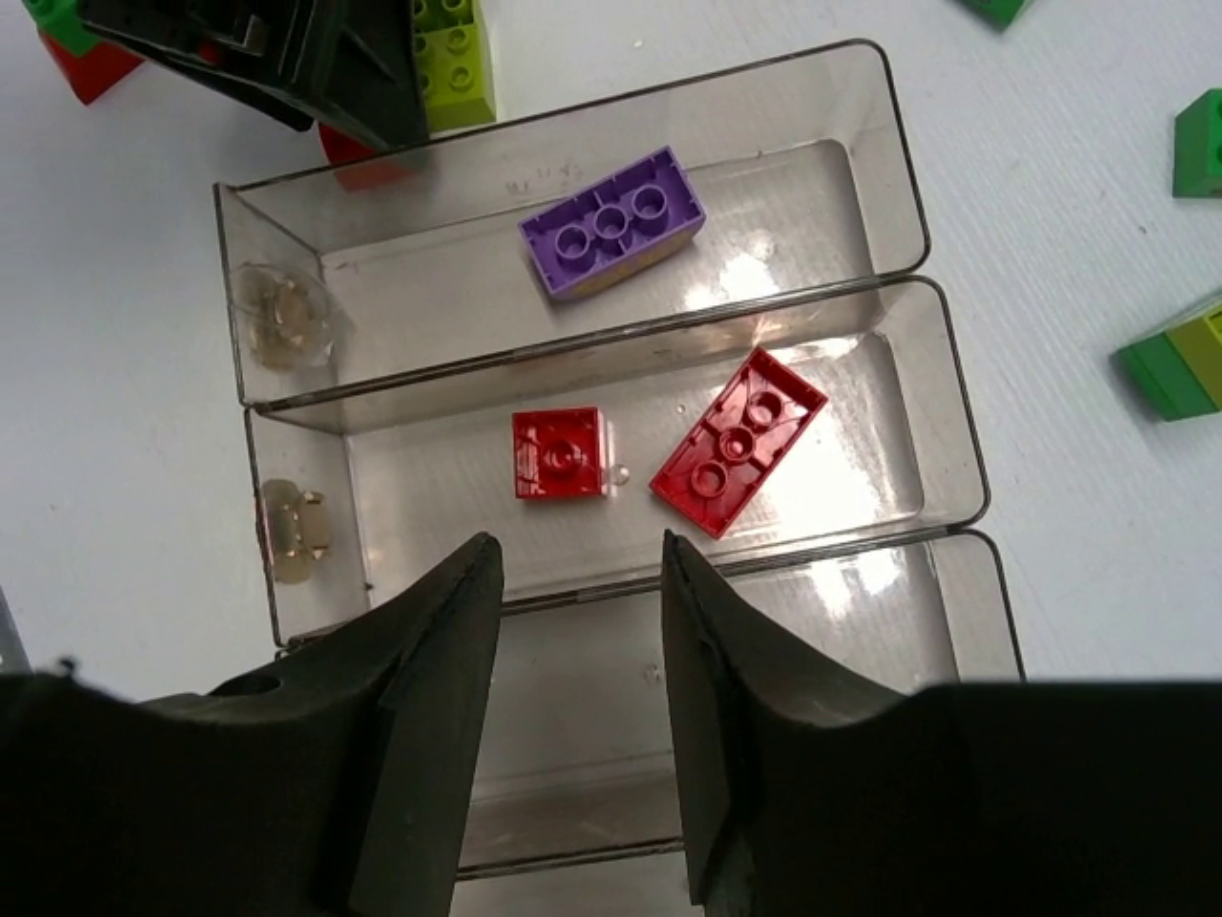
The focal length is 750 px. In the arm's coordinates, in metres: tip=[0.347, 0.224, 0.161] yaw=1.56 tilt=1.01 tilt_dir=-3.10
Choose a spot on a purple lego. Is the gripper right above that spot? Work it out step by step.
Purple lego: pixel (617, 228)
Spot straight below the gripper: (630, 554)
Offset right in the image ≈ -0.004 m
Offset up in the image ≈ 0.126 m
Image right, in the arm's axes = (cos(yaw), sin(yaw)) = (cos(1.56), sin(1.56)) = (0.011, 1.000)
Image up, in the arm's axes = (-sin(yaw), cos(yaw)) = (-1.000, 0.011)
Move = offset right × image right + offset up × image up = -0.004 × (0.011, 1.000) + 0.126 × (-1.000, 0.011) = (-0.126, -0.003) m
Target = tip + move = (0.347, 0.224) + (-0.126, -0.003) = (0.221, 0.221) m
Length of the move = √((-0.126)² + (-0.003)²) = 0.126 m
Lined up (within 0.02 m)? 0.126 ≥ 0.02, so no
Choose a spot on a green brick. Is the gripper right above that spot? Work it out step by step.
Green brick: pixel (1190, 151)
Spot straight below the gripper: (630, 554)
Offset right in the image ≈ 0.206 m
Offset up in the image ≈ 0.147 m
Image right, in the arm's axes = (cos(yaw), sin(yaw)) = (cos(1.56), sin(1.56)) = (0.011, 1.000)
Image up, in the arm's axes = (-sin(yaw), cos(yaw)) = (-1.000, 0.011)
Move = offset right × image right + offset up × image up = 0.206 × (0.011, 1.000) + 0.147 × (-1.000, 0.011) = (-0.145, 0.208) m
Target = tip + move = (0.347, 0.224) + (-0.145, 0.208) = (0.202, 0.432) m
Length of the move = √((-0.145)² + 0.208²) = 0.254 m
Lined up (within 0.02 m)? 0.254 ≥ 0.02, so no
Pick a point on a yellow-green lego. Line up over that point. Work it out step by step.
Yellow-green lego: pixel (451, 37)
Spot straight below the gripper: (630, 554)
Offset right in the image ≈ -0.069 m
Offset up in the image ≈ 0.203 m
Image right, in the arm's axes = (cos(yaw), sin(yaw)) = (cos(1.56), sin(1.56)) = (0.011, 1.000)
Image up, in the arm's axes = (-sin(yaw), cos(yaw)) = (-1.000, 0.011)
Move = offset right × image right + offset up × image up = -0.069 × (0.011, 1.000) + 0.203 × (-1.000, 0.011) = (-0.204, -0.067) m
Target = tip + move = (0.347, 0.224) + (-0.204, -0.067) = (0.143, 0.157) m
Length of the move = √((-0.204)² + (-0.067)²) = 0.215 m
Already lined up (within 0.02 m)? 0.215 ≥ 0.02, so no
